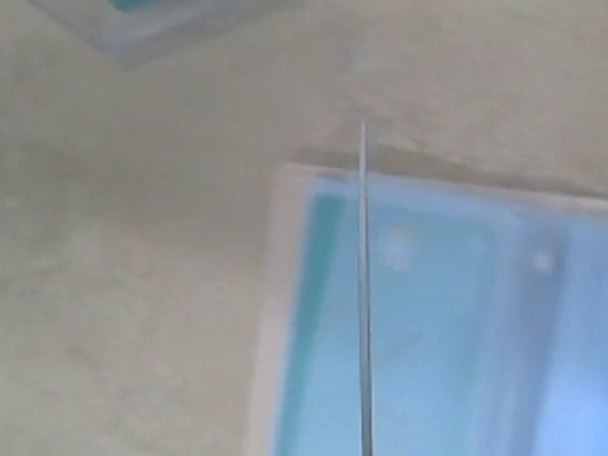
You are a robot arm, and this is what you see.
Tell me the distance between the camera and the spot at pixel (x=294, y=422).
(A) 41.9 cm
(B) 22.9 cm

(B)

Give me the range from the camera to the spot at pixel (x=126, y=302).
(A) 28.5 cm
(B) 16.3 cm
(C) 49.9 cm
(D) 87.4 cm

(A)

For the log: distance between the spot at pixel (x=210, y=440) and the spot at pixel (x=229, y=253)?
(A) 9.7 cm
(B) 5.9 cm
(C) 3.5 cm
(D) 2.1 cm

(B)

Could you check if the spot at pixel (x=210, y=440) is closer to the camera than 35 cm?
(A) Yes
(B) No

(A)

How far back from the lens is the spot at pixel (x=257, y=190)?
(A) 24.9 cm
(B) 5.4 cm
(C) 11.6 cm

(A)

